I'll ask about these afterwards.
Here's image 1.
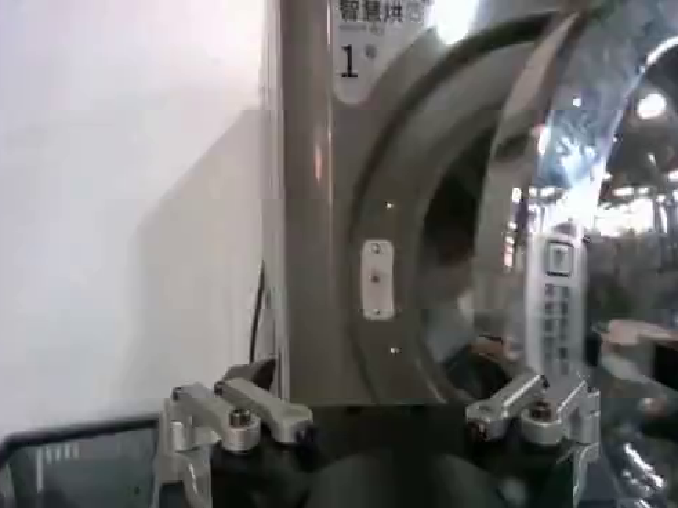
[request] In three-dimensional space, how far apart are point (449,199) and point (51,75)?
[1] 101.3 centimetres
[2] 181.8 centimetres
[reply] [1]
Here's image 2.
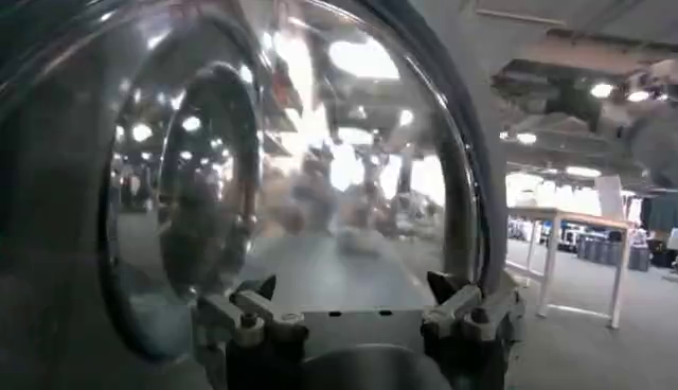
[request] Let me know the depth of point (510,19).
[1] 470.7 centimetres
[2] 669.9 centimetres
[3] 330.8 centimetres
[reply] [1]
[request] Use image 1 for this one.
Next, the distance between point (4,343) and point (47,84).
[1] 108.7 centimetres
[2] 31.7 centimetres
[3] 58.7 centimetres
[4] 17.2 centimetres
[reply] [3]
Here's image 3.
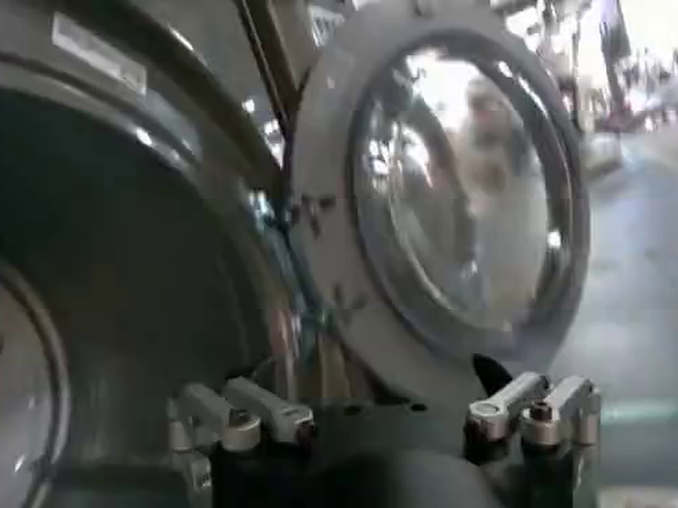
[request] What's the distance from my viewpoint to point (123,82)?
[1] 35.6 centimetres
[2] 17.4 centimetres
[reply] [1]
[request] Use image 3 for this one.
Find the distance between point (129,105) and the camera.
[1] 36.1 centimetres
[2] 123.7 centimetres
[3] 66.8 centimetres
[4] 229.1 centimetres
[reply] [1]
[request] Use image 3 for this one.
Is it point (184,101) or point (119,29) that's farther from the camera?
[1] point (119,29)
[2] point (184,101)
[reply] [2]
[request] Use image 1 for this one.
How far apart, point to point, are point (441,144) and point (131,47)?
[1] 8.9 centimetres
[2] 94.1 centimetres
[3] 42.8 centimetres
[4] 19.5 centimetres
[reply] [2]
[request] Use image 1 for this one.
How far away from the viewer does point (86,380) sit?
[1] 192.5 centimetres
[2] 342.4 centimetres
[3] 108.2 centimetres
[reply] [3]
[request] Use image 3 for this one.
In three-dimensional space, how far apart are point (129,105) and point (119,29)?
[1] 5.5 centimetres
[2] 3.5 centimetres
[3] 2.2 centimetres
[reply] [1]
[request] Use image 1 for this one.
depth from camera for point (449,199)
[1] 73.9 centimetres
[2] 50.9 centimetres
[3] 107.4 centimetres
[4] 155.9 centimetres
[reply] [2]
